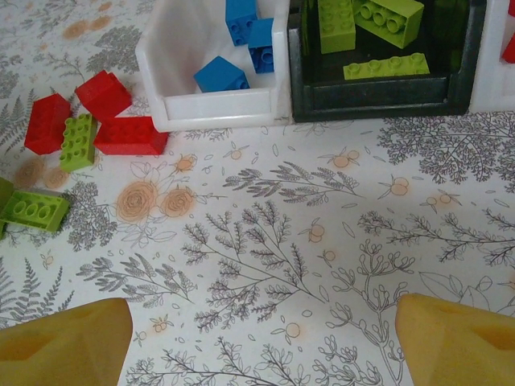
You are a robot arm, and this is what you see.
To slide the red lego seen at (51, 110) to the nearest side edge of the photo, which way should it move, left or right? Left
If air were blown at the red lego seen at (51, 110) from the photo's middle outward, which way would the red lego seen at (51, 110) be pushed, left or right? Left
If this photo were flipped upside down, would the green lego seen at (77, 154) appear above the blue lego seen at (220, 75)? Yes
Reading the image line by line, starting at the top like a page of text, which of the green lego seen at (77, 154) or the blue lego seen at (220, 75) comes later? The green lego
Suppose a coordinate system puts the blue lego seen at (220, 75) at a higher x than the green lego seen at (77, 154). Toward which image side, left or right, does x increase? Right
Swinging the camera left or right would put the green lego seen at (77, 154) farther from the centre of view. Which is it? Right
